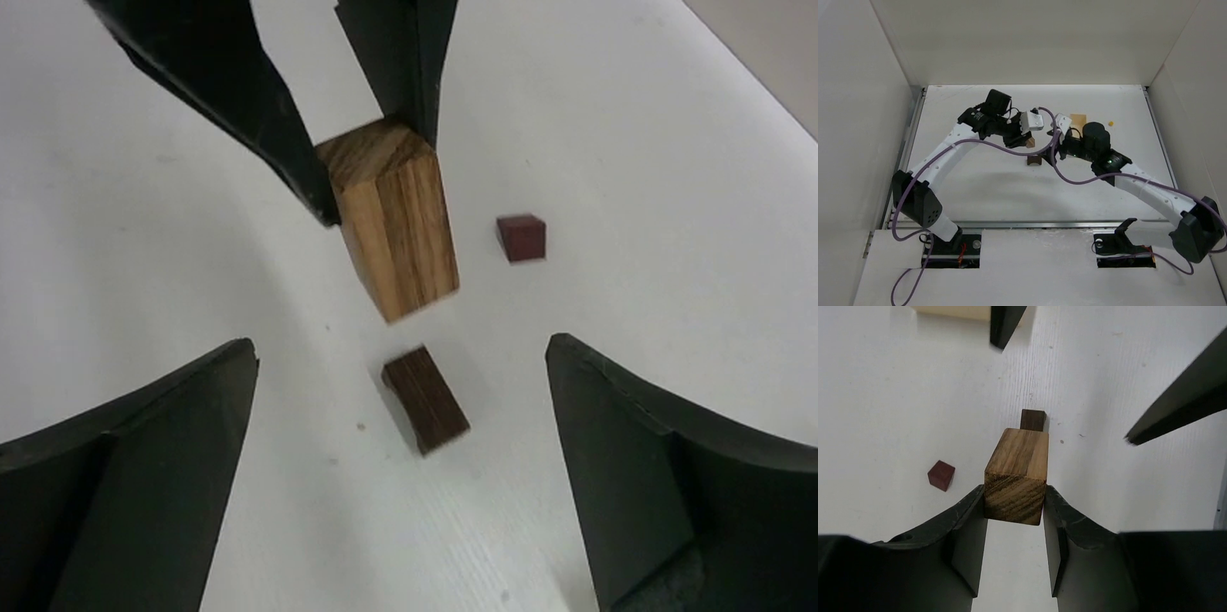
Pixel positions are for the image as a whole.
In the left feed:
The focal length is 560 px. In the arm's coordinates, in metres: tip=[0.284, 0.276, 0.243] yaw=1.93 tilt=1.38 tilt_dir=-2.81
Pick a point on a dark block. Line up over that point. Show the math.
Dark block: pixel (426, 400)
Spot straight below the gripper: (364, 480)
Offset right in the image ≈ 0.035 m
Offset up in the image ≈ 0.044 m
Image right, in the arm's axes = (cos(yaw), sin(yaw)) = (cos(1.93), sin(1.93)) = (-0.352, 0.936)
Image up, in the arm's axes = (-sin(yaw), cos(yaw)) = (-0.936, -0.352)
Move = offset right · image right + offset up · image up = 0.035 · (-0.352, 0.936) + 0.044 · (-0.936, -0.352) = (-0.054, 0.017) m
Target = tip + move = (0.284, 0.276) + (-0.054, 0.017) = (0.230, 0.293) m
Distance to move = √((-0.054)² + 0.017²) = 0.057 m
Lined up before moving (within 0.02 m)? 0.057 ≥ 0.02, so no
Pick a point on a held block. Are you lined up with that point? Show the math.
Held block: pixel (394, 223)
Spot straight below the gripper: (364, 480)
Offset right in the image ≈ -0.002 m
Offset up in the image ≈ 0.040 m
Image right, in the arm's axes = (cos(yaw), sin(yaw)) = (cos(1.93), sin(1.93)) = (-0.352, 0.936)
Image up, in the arm's axes = (-sin(yaw), cos(yaw)) = (-0.936, -0.352)
Move = offset right · image right + offset up · image up = -0.002 · (-0.352, 0.936) + 0.040 · (-0.936, -0.352) = (-0.037, -0.016) m
Target = tip + move = (0.284, 0.276) + (-0.037, -0.016) = (0.247, 0.260) m
Distance to move = √((-0.037)² + (-0.016)²) = 0.040 m
Lined up (within 0.02 m)? 0.040 ≥ 0.02, so no
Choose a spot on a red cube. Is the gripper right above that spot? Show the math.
Red cube: pixel (520, 236)
Spot straight below the gripper: (364, 480)
Offset right in the image ≈ 0.107 m
Offset up in the image ≈ 0.171 m
Image right, in the arm's axes = (cos(yaw), sin(yaw)) = (cos(1.93), sin(1.93)) = (-0.352, 0.936)
Image up, in the arm's axes = (-sin(yaw), cos(yaw)) = (-0.936, -0.352)
Move = offset right · image right + offset up · image up = 0.107 · (-0.352, 0.936) + 0.171 · (-0.936, -0.352) = (-0.198, 0.040) m
Target = tip + move = (0.284, 0.276) + (-0.198, 0.040) = (0.086, 0.316) m
Distance to move = √((-0.198)² + 0.040²) = 0.202 m
Lined up (within 0.02 m)? 0.202 ≥ 0.02, so no
